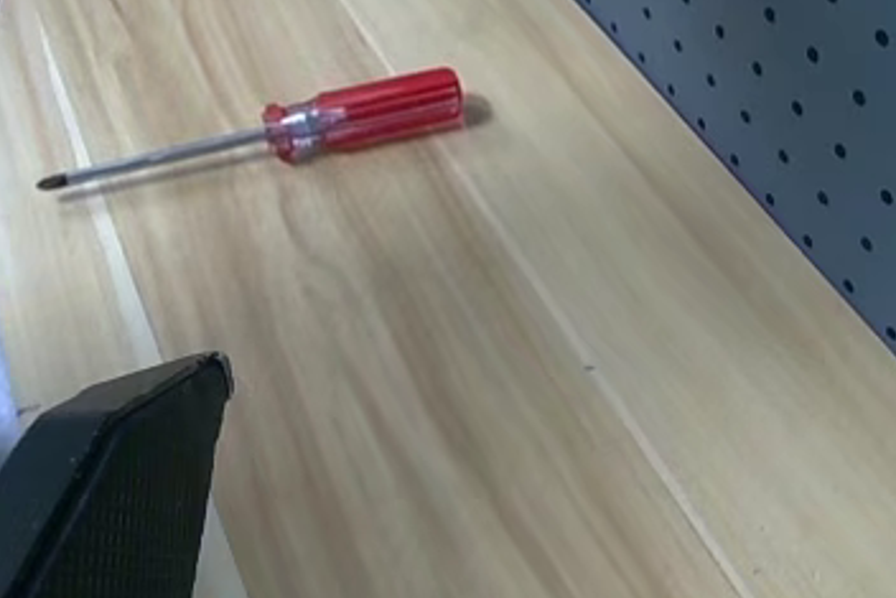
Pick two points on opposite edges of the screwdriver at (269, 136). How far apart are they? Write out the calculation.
True span ~ 18.1 cm
Edges: (42, 188), (462, 93)
Apparent span = sqrt((462 - 42)**2 + (188 - 93)**2) = 431 px
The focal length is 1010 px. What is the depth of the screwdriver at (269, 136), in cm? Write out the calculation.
Distance from the camera = focal length * true span / apparent span = 1010 * 18.1 / 431 = 42.4 cm
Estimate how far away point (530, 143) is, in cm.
43.0
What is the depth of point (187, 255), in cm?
39.8
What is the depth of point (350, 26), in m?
0.484
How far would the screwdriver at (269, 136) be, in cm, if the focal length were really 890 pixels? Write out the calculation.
Distance from the camera = focal length * true span / apparent span = 890 * 18.1 / 431 = 37.4 cm
